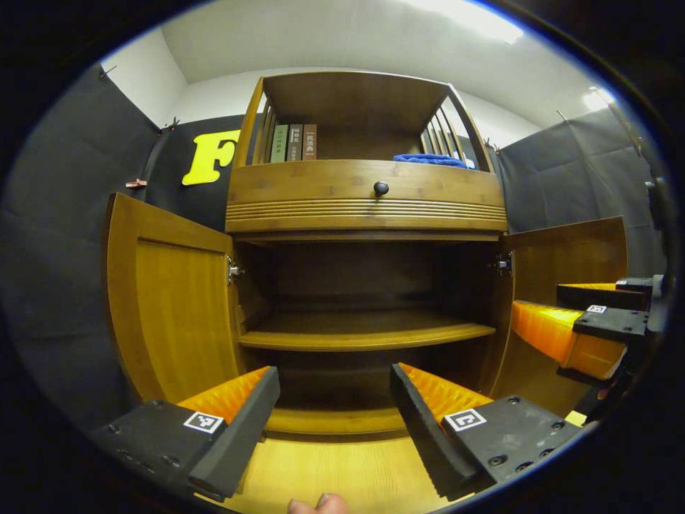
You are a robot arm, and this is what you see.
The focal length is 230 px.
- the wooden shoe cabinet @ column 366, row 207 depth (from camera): 392 mm
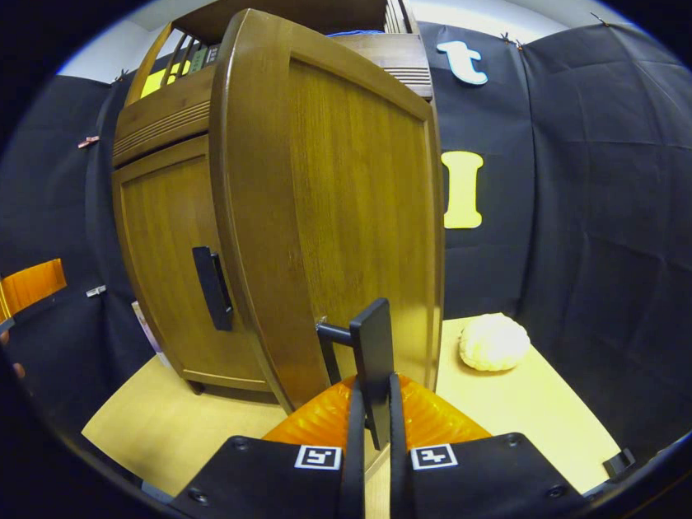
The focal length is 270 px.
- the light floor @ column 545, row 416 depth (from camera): 306 mm
